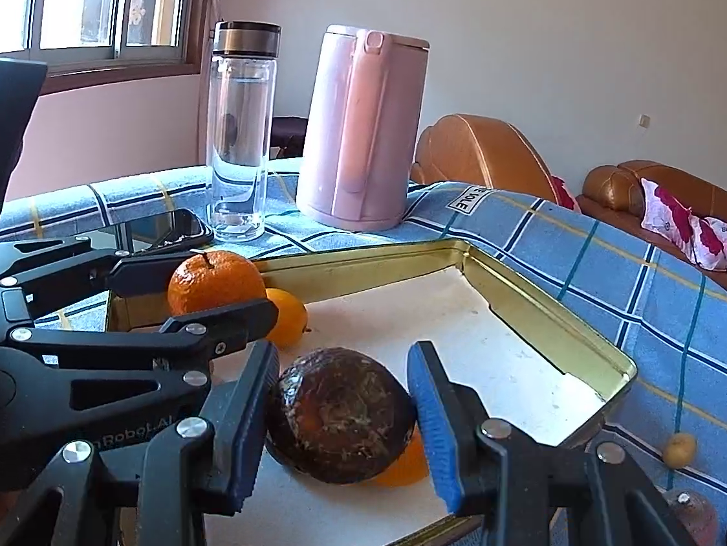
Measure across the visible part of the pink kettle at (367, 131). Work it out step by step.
Real size: about 12.5 cm
Endpoints: (308, 122), (415, 139)
Apparent size = sqrt((415 - 308)^2 + (139 - 122)^2) = 108 px
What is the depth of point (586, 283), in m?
0.356
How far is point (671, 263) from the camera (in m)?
0.331
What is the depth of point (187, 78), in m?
1.816
